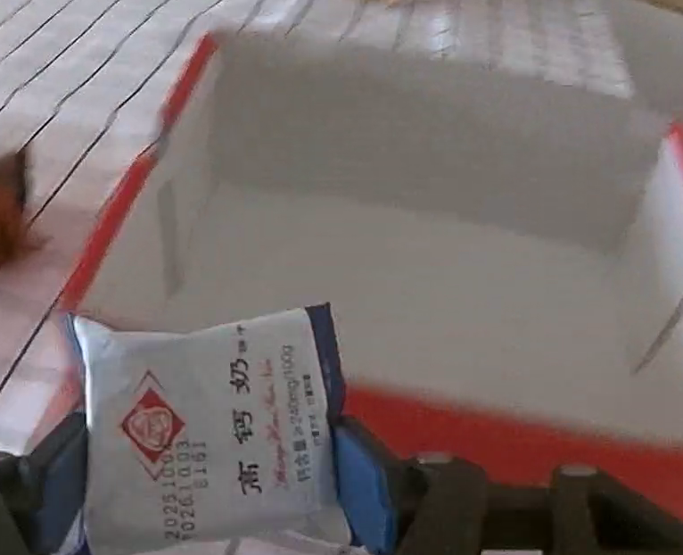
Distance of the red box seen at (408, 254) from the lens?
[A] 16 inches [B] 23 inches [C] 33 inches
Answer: A
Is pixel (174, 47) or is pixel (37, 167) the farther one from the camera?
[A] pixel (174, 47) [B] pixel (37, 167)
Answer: A
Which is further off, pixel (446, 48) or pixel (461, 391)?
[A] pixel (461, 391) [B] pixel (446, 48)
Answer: B
